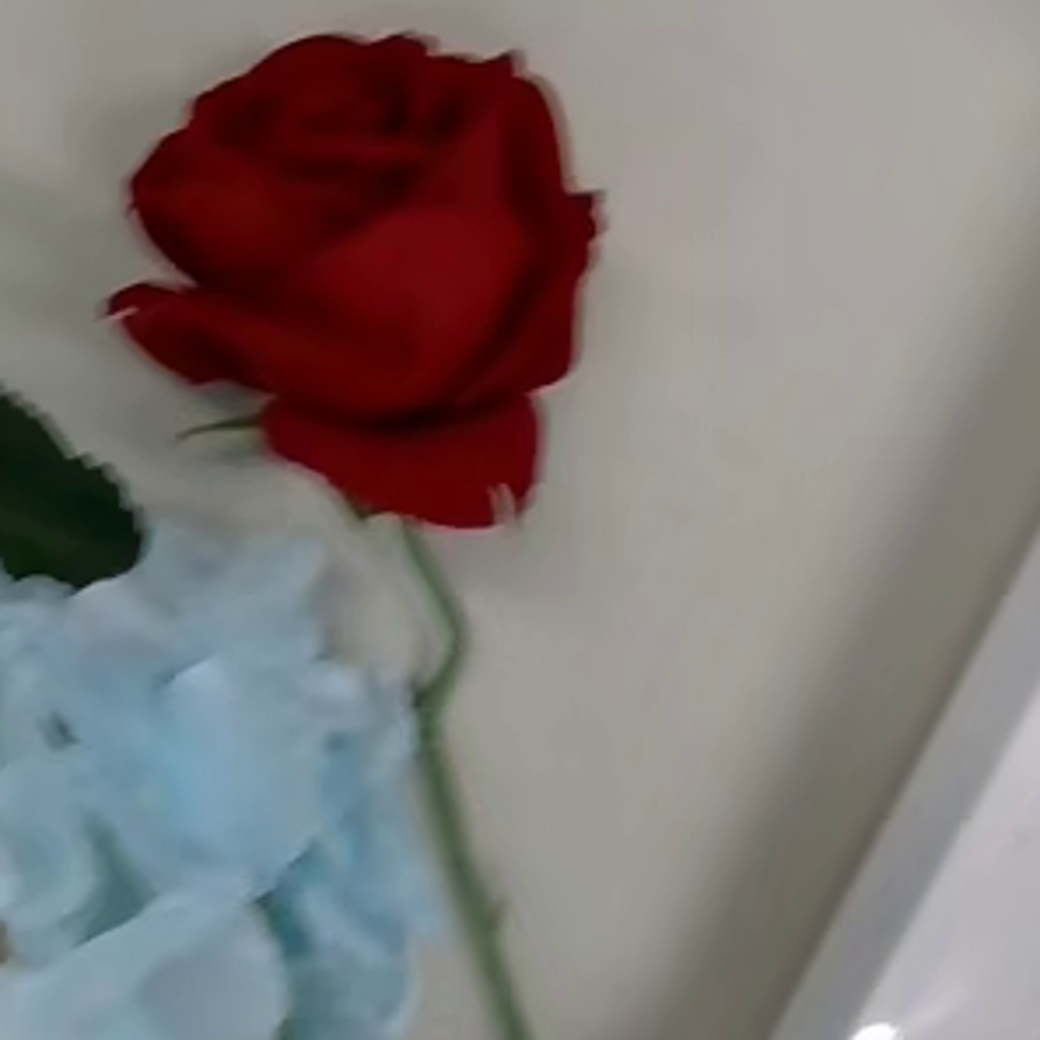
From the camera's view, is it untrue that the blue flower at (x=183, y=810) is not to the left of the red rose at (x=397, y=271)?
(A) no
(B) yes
B
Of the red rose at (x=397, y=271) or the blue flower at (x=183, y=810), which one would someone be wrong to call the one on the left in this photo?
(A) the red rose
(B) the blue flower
A
